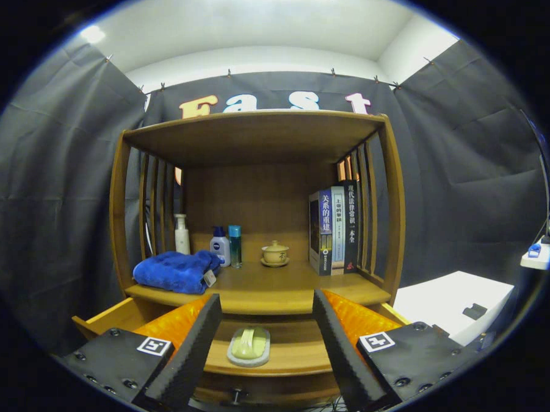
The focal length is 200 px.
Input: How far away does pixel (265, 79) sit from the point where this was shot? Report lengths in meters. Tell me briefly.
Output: It's roughly 1.097 meters from the lens.
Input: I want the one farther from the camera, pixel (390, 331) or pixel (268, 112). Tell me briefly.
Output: The more distant is pixel (268, 112).
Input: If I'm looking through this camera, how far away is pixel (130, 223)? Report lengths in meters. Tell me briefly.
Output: About 1.019 meters from the camera.
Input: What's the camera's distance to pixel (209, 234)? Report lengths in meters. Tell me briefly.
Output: About 0.677 meters.
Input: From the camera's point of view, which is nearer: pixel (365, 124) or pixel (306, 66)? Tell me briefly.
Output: Pixel (365, 124) is closest.
